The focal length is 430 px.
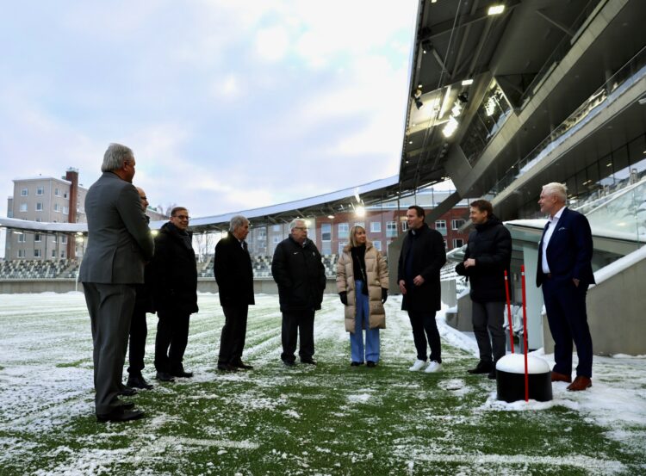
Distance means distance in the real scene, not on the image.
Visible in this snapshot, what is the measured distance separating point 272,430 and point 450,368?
9.92 feet

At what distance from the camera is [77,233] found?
159 ft

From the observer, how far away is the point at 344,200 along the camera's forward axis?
36.5 metres

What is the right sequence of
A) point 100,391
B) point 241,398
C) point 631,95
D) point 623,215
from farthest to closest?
1. point 631,95
2. point 623,215
3. point 241,398
4. point 100,391

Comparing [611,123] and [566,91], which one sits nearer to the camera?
[611,123]

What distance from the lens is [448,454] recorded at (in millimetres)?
2395

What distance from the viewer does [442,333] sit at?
30.8 ft

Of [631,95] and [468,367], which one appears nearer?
[468,367]

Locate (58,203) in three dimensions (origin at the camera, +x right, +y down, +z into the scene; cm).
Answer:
(-4049, -527, 6625)

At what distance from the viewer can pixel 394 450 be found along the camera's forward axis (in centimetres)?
246

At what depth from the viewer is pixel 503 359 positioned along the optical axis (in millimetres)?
3590

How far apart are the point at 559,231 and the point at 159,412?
3.83 meters

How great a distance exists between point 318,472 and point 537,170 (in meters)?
20.0

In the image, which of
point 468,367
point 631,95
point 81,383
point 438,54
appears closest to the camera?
point 81,383

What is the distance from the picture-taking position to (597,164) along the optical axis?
18.1 metres

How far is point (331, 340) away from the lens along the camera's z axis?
8.24 metres

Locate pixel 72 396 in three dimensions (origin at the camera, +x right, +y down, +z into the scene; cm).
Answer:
(-217, 138, 376)

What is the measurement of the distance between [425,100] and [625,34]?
722cm

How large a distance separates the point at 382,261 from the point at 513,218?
24.9 metres

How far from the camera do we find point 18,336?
8234mm

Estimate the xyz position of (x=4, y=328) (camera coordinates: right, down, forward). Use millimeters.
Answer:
(-7144, 2030, 9727)

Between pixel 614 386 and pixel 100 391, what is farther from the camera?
pixel 614 386

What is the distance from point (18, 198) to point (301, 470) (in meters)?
80.4
